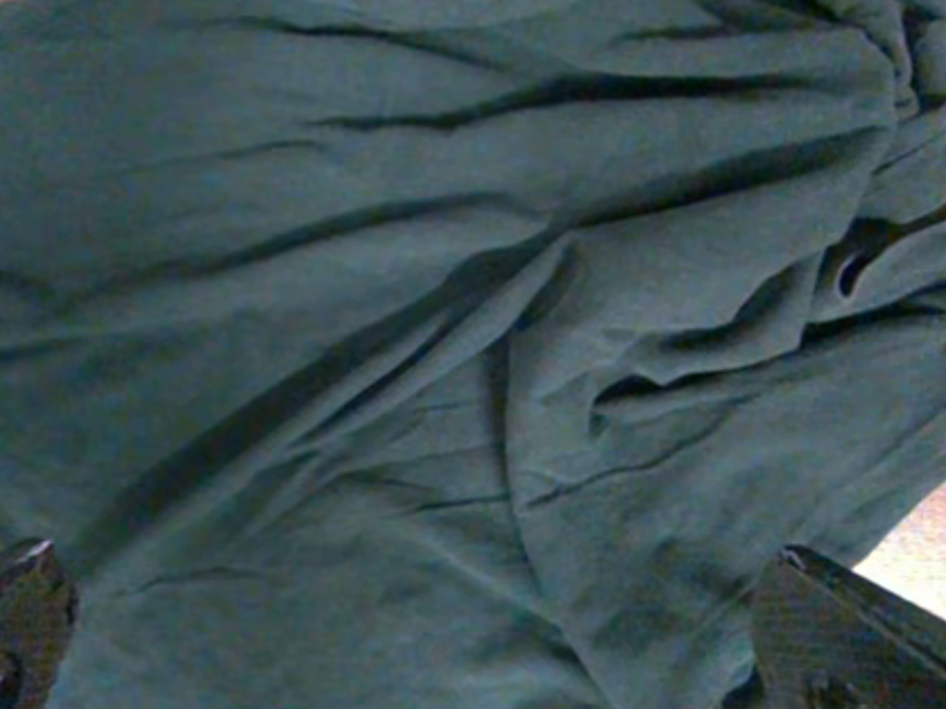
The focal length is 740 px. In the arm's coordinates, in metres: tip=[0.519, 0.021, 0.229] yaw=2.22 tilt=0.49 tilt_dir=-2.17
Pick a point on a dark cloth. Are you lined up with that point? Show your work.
Dark cloth: at (374, 272)
Where the gripper would land: (500, 408)
Error right in the picture: about -0.058 m
Error up in the picture: about 0.061 m
Picture right, in the arm's axes = (cos(yaw), sin(yaw)) = (cos(2.22), sin(2.22)) = (-0.605, 0.797)
Picture up, in the arm's axes = (-sin(yaw), cos(yaw)) = (-0.797, -0.605)
Move = error right * picture right + error up * picture up = -0.058 * (-0.605, 0.797) + 0.061 * (-0.797, -0.605) = (-0.014, -0.083) m
Goal = tip + move = (0.519, 0.021) + (-0.014, -0.083) = (0.505, -0.062) m
Distance to move = sqrt((-0.014)^2 + (-0.083)^2) = 0.084 m
Lined up (within 0.02 m)? 0.084 >= 0.02, so no
